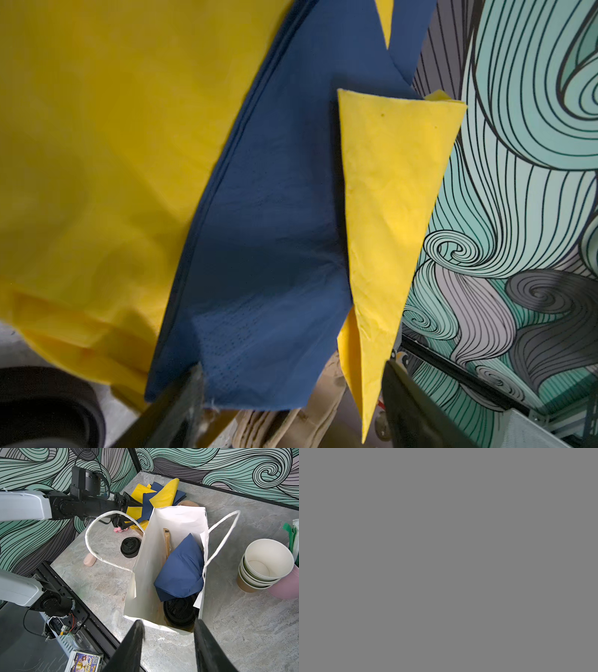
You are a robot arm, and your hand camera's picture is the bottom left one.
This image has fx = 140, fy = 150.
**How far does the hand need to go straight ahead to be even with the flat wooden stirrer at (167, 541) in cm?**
around 27.7 cm

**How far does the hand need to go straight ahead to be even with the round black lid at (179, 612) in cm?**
around 14.7 cm

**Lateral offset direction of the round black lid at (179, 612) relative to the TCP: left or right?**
right

